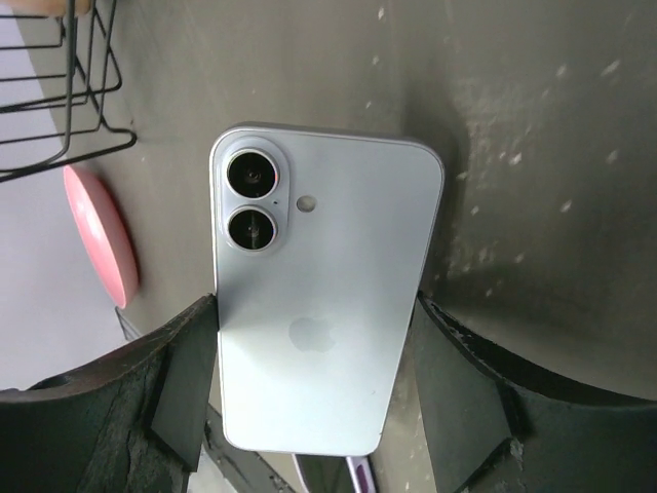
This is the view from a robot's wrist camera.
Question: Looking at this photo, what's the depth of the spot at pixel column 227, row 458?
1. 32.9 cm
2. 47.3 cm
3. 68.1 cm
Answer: 2.

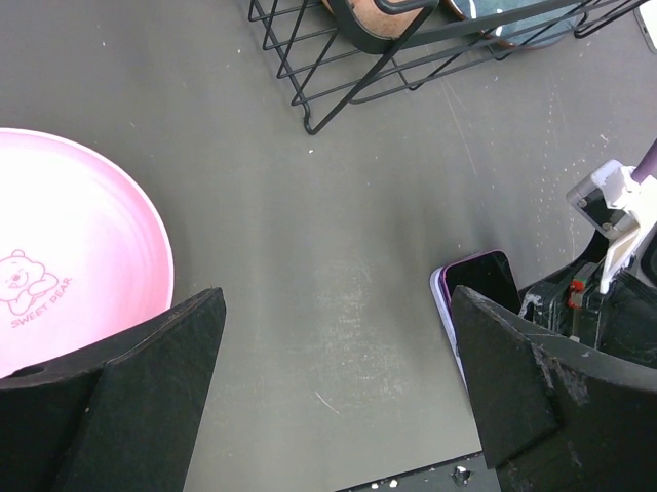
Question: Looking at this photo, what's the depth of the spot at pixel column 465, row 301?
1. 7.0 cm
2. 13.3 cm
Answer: 2.

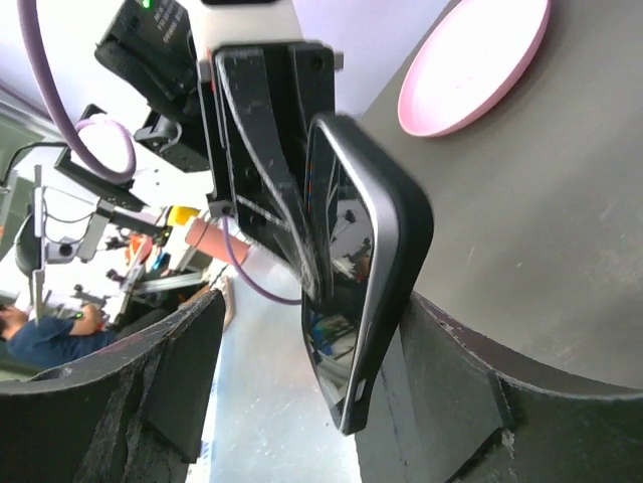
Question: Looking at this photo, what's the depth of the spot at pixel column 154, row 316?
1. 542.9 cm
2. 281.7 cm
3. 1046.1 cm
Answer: 2.

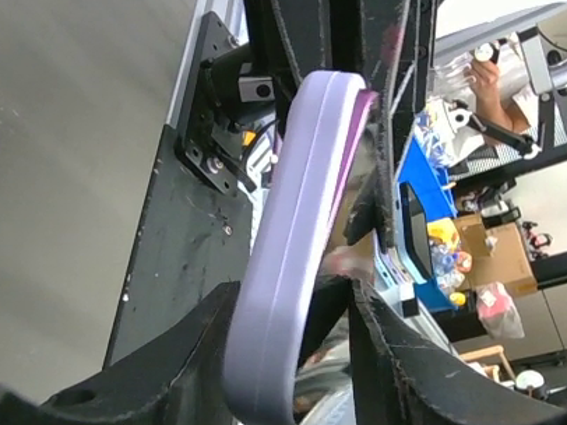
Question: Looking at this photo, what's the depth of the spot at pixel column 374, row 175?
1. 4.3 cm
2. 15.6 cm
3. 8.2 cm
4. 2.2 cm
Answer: 2.

